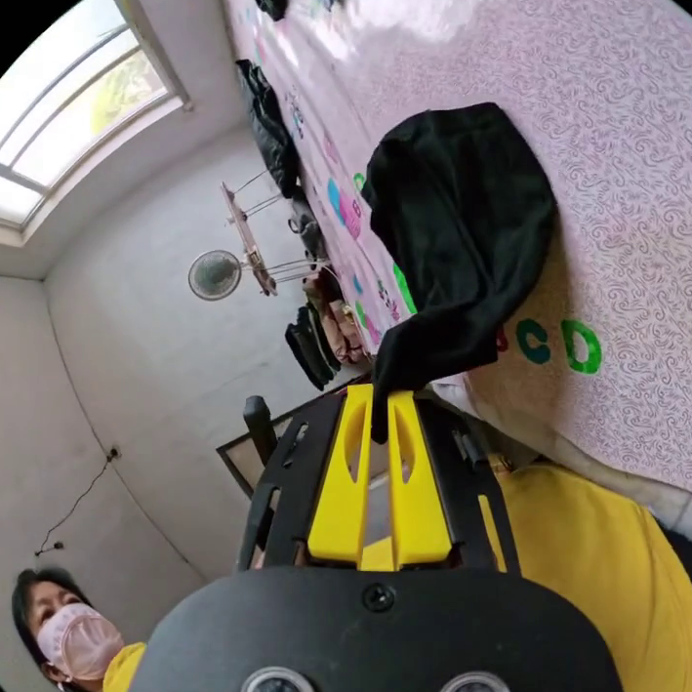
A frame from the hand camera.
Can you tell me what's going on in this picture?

A gripper is holding a piece of black fabric over a patterned pink cloth with colorful letters, in a white-walled room where a person in a face mask is partly in view.

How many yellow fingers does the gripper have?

The gripper has two yellow fingers.

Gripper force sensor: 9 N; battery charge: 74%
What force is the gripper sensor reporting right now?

The gripper force sensor reads 9 N.

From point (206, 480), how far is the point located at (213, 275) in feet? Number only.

6.7

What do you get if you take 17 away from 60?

43

